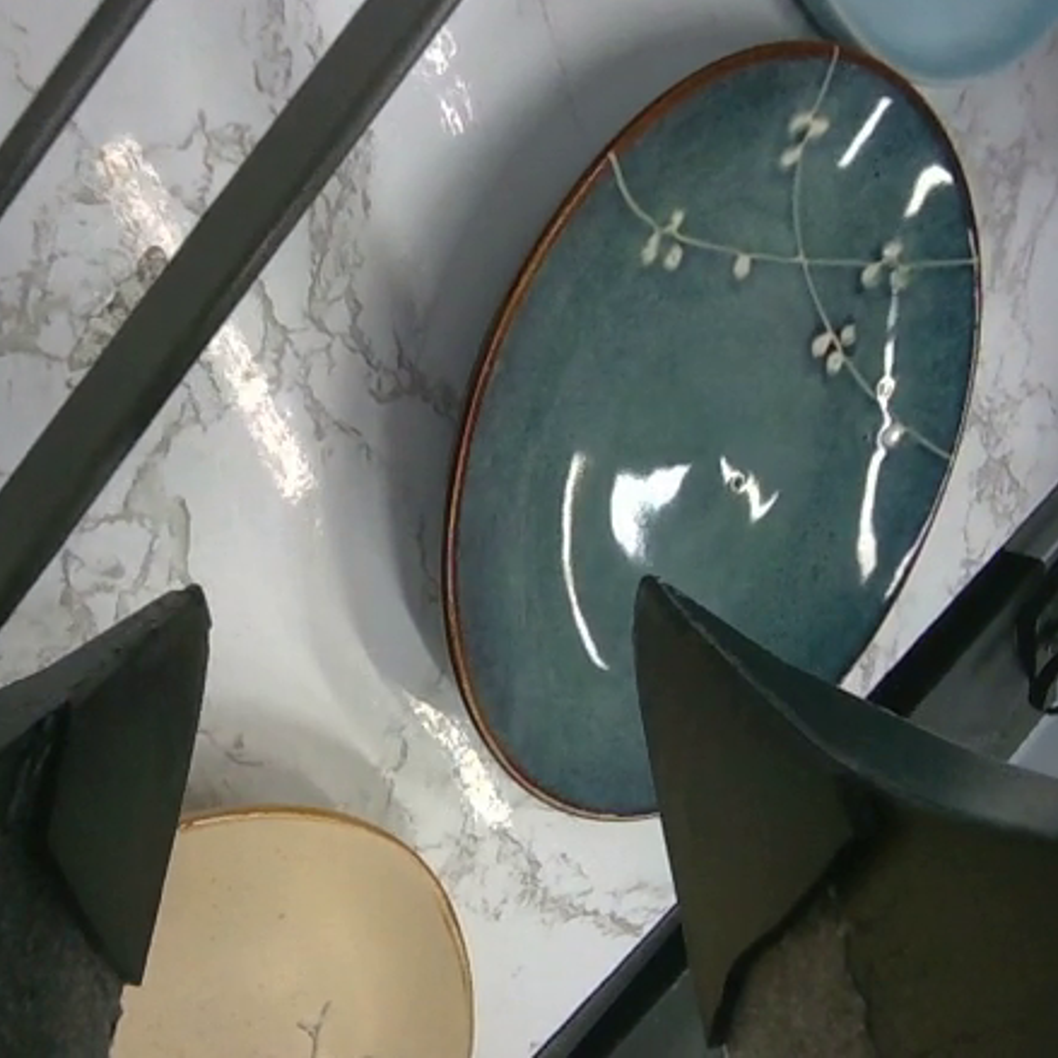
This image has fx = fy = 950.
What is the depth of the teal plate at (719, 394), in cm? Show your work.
Physical size ≈ 20.3 cm
Edge pixels: (560, 803), (858, 56)
Size in the image = √((858 − 560)² + (803 − 56)²) = 804 px
Depth = focal length × physical size / size in the image = 950 × 20.3 / 804 = 24.0 cm
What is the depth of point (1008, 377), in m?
0.384
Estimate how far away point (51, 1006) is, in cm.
8.7
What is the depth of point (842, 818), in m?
0.071
